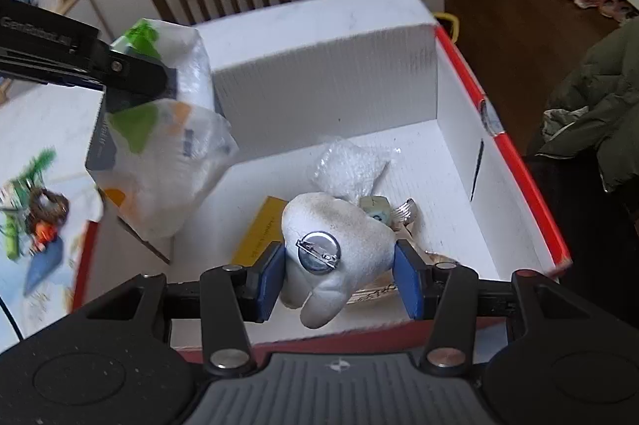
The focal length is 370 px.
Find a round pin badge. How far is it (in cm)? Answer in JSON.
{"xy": [318, 251], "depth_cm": 13.1}
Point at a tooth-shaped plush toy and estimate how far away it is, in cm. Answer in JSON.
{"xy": [338, 228], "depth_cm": 13.6}
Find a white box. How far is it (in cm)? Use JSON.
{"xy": [333, 80], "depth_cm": 30.5}
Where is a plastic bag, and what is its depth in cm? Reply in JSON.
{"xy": [170, 173], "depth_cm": 17.6}
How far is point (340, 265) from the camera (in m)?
0.131
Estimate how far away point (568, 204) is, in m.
0.573
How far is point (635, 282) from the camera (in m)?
0.462
